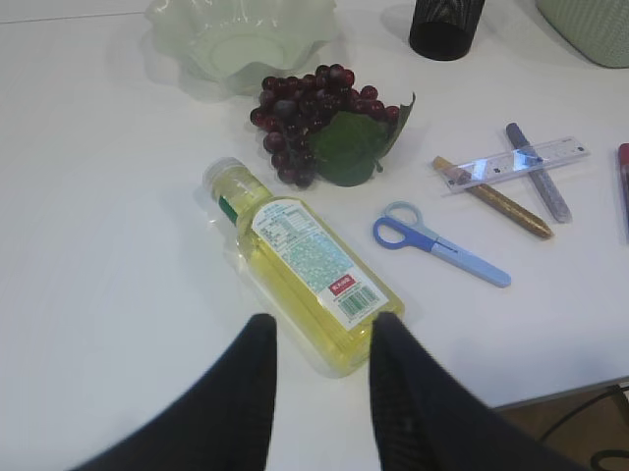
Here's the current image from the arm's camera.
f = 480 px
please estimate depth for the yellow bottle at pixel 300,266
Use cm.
Around 34.0 centimetres.
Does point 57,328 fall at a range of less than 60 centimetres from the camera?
Yes.
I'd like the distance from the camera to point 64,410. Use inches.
It's roughly 13.2 inches from the lens.
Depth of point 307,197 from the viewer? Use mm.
That's 461 millimetres.
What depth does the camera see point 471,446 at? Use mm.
It's 67 millimetres away.
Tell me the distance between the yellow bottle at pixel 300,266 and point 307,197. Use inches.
Roughly 5.2 inches in a straight line.
